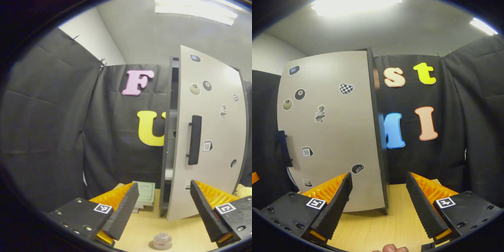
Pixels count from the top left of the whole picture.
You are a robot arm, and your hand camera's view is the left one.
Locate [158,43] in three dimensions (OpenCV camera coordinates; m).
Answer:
(0.500, -2.152, 1.832)

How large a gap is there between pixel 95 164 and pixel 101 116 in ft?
1.675

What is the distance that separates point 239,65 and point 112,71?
287.5 cm

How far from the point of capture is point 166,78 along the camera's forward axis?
972 mm

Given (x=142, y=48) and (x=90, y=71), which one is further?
(x=142, y=48)

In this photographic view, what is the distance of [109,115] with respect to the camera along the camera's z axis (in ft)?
3.378

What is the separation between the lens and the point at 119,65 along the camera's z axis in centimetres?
114.8

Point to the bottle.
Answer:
[162, 239]

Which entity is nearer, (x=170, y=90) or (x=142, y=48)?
(x=170, y=90)

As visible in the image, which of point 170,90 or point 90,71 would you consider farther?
point 90,71

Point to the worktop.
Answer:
(182, 232)

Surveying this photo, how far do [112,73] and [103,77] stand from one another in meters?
0.110

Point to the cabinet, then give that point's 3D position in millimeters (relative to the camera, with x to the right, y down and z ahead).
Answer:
[167,140], at (159, 64, 412)

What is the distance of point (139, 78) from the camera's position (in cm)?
104.6

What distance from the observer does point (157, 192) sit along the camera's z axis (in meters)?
0.742

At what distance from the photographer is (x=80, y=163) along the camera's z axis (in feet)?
3.019

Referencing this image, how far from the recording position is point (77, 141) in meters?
0.943

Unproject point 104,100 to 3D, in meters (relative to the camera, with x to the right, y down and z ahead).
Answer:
(-0.229, -0.276, 1.074)

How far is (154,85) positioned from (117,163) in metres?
0.882

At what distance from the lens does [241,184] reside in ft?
1.451
